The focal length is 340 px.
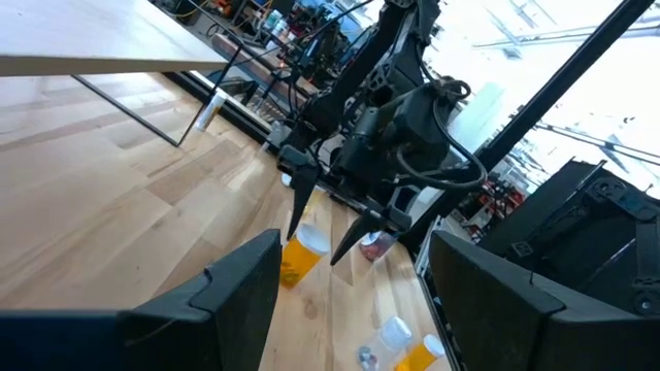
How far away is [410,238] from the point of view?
82.6cm

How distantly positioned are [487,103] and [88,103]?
395.6 cm

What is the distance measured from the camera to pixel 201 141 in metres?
0.565

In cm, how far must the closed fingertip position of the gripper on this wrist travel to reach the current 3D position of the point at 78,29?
25.1

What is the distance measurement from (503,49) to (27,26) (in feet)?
14.759

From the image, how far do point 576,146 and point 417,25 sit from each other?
4.036 meters

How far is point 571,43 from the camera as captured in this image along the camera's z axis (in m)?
3.445

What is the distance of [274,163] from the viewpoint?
0.706m

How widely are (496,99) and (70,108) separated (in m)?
4.003

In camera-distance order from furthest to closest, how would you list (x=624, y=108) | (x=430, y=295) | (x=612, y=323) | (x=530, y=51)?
(x=530, y=51)
(x=624, y=108)
(x=430, y=295)
(x=612, y=323)

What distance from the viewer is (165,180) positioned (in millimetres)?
414

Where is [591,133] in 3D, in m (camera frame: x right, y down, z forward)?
(2.720, -0.576, 3.465)

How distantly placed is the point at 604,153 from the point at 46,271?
4308mm

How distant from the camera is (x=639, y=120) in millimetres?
3048

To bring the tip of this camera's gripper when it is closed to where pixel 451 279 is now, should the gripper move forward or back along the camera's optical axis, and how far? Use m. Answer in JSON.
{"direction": "back", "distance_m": 0.018}

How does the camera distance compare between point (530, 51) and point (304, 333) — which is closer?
point (304, 333)

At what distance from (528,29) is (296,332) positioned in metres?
4.434

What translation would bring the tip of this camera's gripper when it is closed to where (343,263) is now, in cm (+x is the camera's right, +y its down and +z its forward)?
(0.9, 10.3, 43.5)

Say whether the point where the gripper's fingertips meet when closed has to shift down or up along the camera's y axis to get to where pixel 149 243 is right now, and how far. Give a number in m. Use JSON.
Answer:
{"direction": "down", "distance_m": 0.034}

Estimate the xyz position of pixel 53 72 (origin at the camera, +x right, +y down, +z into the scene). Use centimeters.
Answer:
(-15.1, -6.3, 17.9)

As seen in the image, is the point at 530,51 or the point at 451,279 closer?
the point at 451,279

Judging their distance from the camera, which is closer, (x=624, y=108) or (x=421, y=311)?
(x=421, y=311)

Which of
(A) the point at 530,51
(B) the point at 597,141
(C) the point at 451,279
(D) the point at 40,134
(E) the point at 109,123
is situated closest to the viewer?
(C) the point at 451,279

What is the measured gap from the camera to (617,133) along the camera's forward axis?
10.603 feet

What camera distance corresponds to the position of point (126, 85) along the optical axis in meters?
0.549

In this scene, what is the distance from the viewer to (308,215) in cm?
61.0

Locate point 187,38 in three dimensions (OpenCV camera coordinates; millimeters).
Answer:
(-175, -181, 401)
